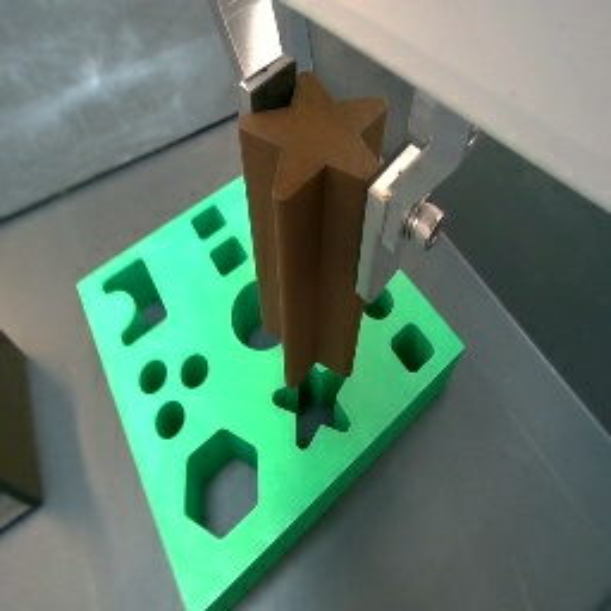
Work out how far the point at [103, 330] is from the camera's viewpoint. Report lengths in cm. 30.1 cm.
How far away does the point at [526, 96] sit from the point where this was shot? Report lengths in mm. 63 mm.
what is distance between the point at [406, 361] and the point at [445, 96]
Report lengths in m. 0.269 m.
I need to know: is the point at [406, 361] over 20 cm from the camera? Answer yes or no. Yes.
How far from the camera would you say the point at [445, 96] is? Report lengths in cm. 7.3 cm.
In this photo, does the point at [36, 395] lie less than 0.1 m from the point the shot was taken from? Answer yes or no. No.
